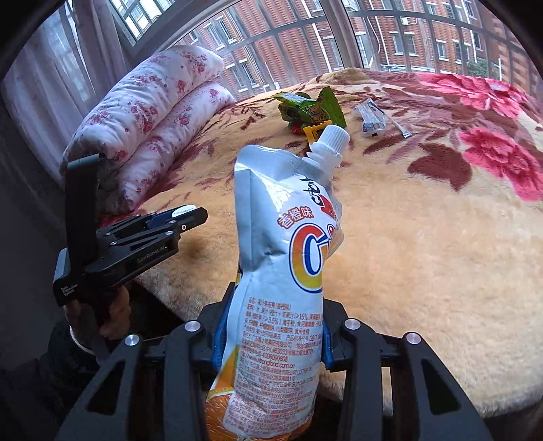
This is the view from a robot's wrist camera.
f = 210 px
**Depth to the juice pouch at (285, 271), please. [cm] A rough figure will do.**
Approximately 8 centimeters.

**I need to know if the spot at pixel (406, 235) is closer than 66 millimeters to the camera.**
no

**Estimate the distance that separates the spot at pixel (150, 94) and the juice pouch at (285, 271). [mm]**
They're about 582 millimeters apart.

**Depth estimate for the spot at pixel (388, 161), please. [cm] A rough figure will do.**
About 24 centimeters from the camera.

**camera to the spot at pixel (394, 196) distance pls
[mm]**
Maybe 207 millimeters.

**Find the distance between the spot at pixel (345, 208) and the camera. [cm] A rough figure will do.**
21 centimeters from the camera.

